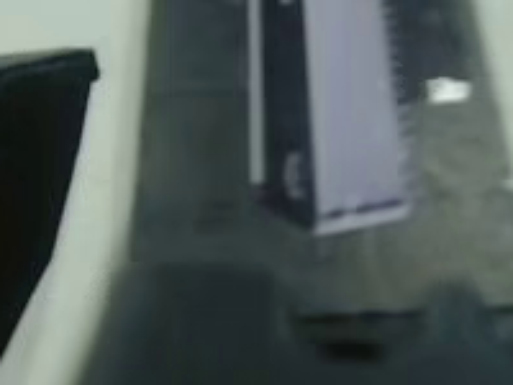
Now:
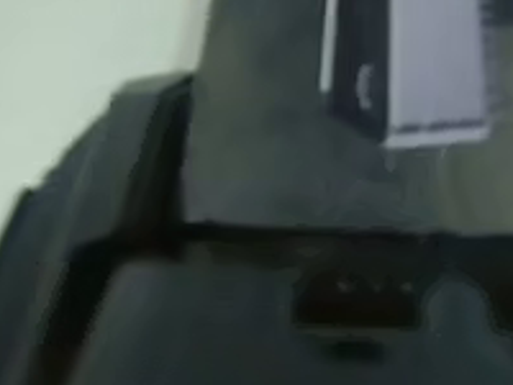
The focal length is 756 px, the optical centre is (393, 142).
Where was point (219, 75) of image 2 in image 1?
[155, 177]
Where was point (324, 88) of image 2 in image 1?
[255, 180]
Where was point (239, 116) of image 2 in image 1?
[184, 204]
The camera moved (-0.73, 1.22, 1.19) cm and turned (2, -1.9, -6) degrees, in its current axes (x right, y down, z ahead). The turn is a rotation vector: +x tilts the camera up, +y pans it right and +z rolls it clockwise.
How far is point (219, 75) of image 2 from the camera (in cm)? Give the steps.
In image 1: (155, 177)
Lens distortion: small
With the camera's turn undone = (155, 177) rotated by (-2, 1.9, 6) degrees = (178, 179)
Disparity in y = 179 - 75 = 104 px
Pixels from centre = 179 - 142 = 37 px
Depth = (focal length · move down - pixels from centre · move ahead) / disparity = (756 · 1.22 - 37 · 1.19) / 104 = (922.32 - 44.03) / 104 = 878.29 / 104 = 8.4 cm
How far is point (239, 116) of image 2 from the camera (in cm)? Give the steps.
In image 1: (184, 204)
Lens distortion: small
With the camera's turn undone = (184, 204) rotated by (-2, 1.9, 6) degrees = (203, 209)
Disparity in y = 209 - 116 = 93 px
Pixels from centre = 209 - 142 = 67 px
Depth = (focal length · move down - pixels from centre · move ahead) / disparity = (756 · 1.22 - 67 · 1.19) / 93 = (922.32 - 79.73) / 93 = 842.59 / 93 = 9.1 cm
